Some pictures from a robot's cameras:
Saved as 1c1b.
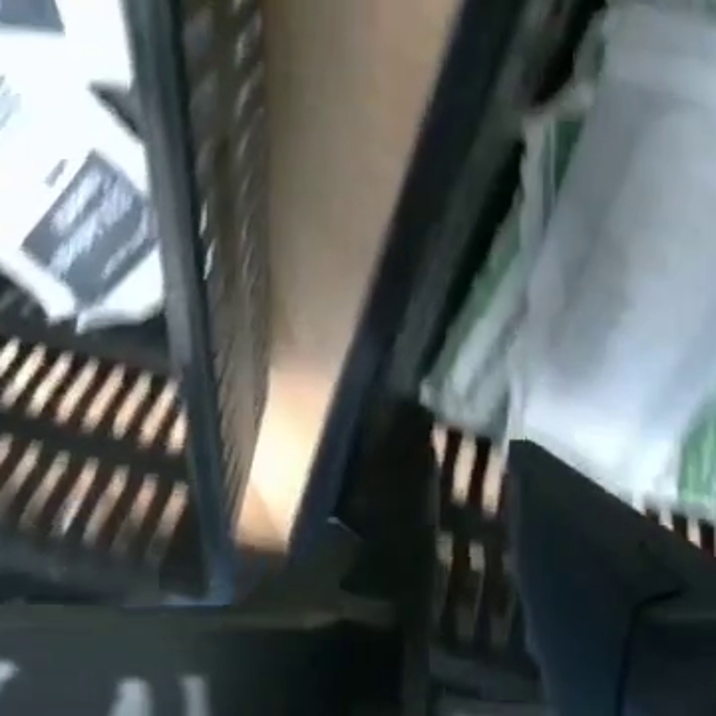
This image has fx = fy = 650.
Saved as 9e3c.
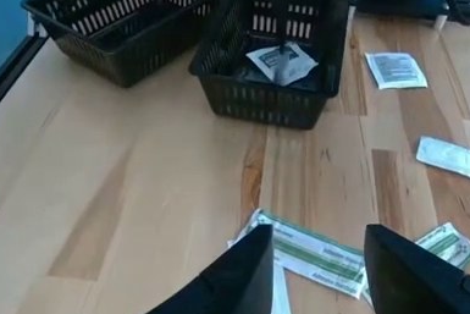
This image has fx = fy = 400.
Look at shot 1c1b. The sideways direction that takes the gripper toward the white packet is left.
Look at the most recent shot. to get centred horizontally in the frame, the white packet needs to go left.
